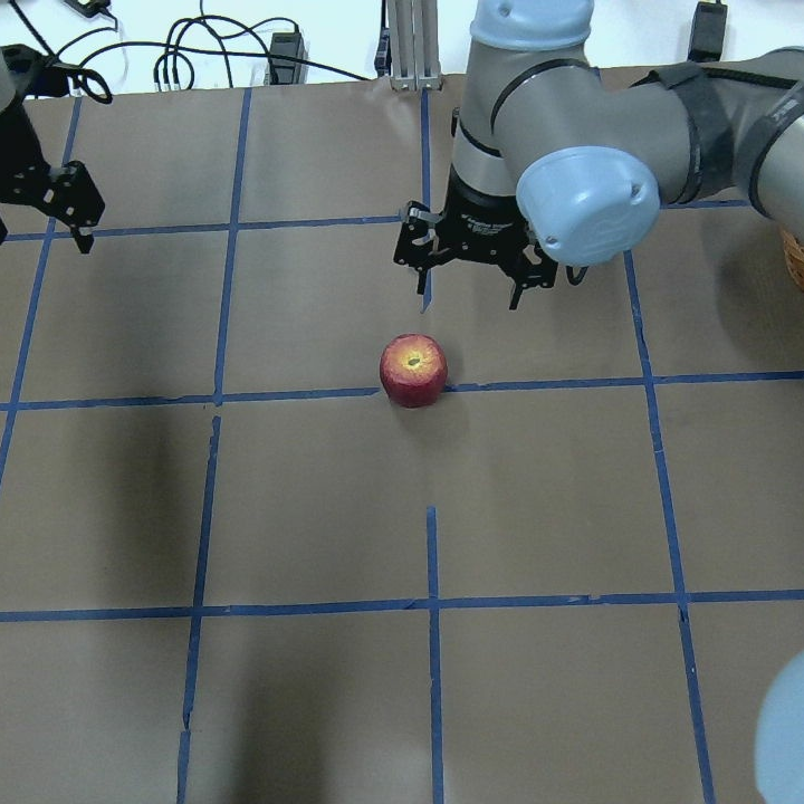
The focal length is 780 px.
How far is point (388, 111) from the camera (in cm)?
105.3
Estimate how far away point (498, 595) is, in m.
0.785
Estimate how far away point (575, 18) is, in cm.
48.4
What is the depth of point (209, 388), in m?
0.904
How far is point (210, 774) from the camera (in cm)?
73.3
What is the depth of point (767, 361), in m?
0.875
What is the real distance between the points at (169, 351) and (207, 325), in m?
0.054
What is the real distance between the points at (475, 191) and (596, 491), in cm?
37.0
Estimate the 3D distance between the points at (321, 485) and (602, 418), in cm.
31.7
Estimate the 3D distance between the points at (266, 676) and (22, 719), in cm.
24.2
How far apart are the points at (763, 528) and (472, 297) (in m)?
0.407
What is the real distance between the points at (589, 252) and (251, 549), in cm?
50.0
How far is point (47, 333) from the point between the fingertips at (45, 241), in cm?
17.6
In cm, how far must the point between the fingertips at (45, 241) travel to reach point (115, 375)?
17.7
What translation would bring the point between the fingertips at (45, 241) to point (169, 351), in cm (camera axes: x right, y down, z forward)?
8.9, 10.4, 12.4
